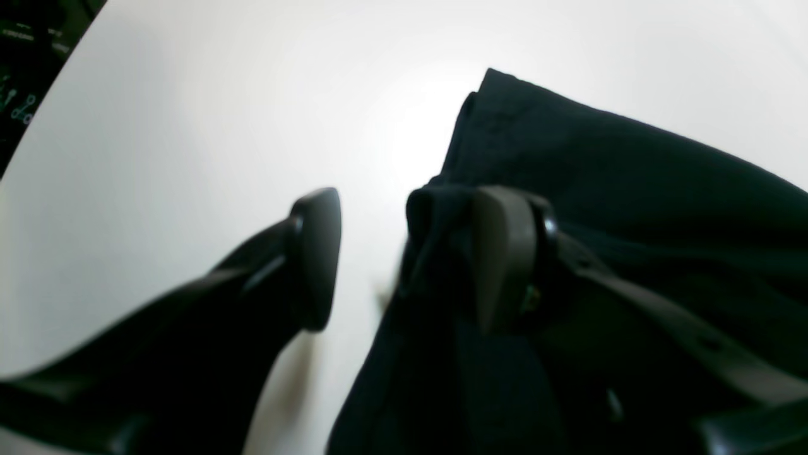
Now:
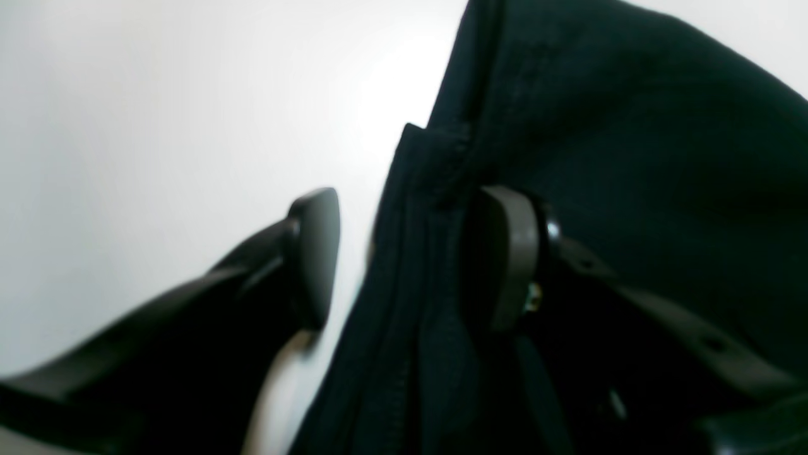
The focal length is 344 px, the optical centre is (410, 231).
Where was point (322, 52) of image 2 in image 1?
[359, 127]
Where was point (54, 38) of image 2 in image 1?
[190, 121]
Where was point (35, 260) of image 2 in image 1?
[173, 259]
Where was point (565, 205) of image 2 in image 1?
hidden
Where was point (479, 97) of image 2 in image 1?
[461, 153]
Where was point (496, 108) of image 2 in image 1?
[471, 160]
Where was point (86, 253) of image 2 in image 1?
[206, 255]
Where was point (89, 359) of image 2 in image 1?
on the gripper
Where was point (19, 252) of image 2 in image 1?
[163, 254]
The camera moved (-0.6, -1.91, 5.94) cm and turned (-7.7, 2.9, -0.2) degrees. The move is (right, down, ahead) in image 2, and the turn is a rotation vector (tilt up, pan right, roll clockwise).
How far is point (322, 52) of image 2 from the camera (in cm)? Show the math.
In image 1: (359, 127)
Lens distortion: small
With the camera's turn undone = (359, 127) rotated by (7.7, -2.9, 0.2) degrees = (338, 73)
Shift in y = 73 - 52 = 21 px
Pixels from centre = 73 - 231 = -158 px
Depth = (focal length × move down - pixels from centre × move ahead) / shift = (344 × (-1.91) - (-158) × 5.94) / 21 = (-657.04 - (-938.52)) / 21 = 281.48 / 21 = 13.4 cm
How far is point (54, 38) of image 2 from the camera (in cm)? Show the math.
In image 1: (190, 121)
Lens distortion: too large to triangulate
Depth by eye ≈ 12.7 cm
